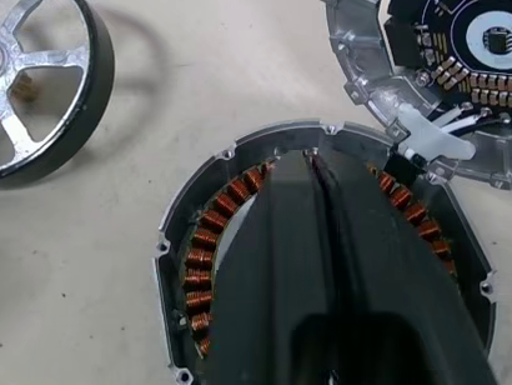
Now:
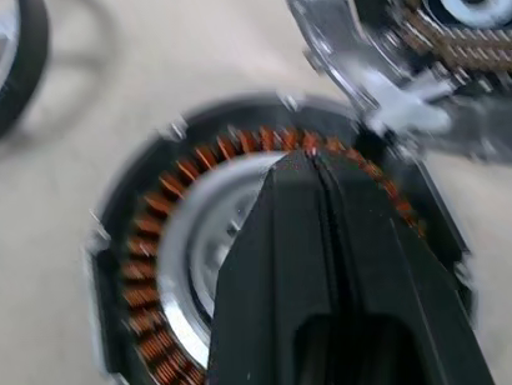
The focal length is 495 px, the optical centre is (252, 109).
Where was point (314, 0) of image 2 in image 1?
[353, 41]
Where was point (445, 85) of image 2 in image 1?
[470, 119]
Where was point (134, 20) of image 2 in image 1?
[185, 48]
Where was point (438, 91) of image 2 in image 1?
[464, 124]
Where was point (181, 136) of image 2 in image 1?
[230, 155]
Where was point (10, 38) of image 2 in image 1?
[82, 67]
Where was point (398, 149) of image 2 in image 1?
[427, 173]
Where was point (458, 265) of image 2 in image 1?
[483, 281]
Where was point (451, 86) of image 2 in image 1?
[475, 120]
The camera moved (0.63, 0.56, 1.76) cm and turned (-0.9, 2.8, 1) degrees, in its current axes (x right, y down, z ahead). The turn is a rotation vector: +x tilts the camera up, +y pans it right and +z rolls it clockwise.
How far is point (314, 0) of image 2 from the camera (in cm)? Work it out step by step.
In image 1: (353, 41)
Lens distortion: small
Without the rotation = (353, 41) rotated by (0.9, -2.8, -1) degrees = (327, 32)
Parallax in y = 32 - 0 = 32 px
Pixels from centre = 32 - 109 = -77 px
Depth = (focal length * move down - pixels from centre * move ahead) / parallax = (495 * 0.56 - (-77) * 1.76) / 32 = (277.2 - (-135.52)) / 32 = 412.72 / 32 = 12.9 cm
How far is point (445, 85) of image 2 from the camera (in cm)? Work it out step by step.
In image 1: (470, 119)
Lens distortion: small
Without the rotation = (470, 119) rotated by (0.9, -2.8, -1) degrees = (442, 108)
Parallax in y = 108 - 85 = 23 px
Pixels from centre = 108 - 109 = -1 px
Depth = (focal length * move down - pixels from centre * move ahead) / parallax = (495 * 0.56 - (-1) * 1.76) / 23 = (277.2 - (-1.76)) / 23 = 278.96 / 23 = 12.1 cm
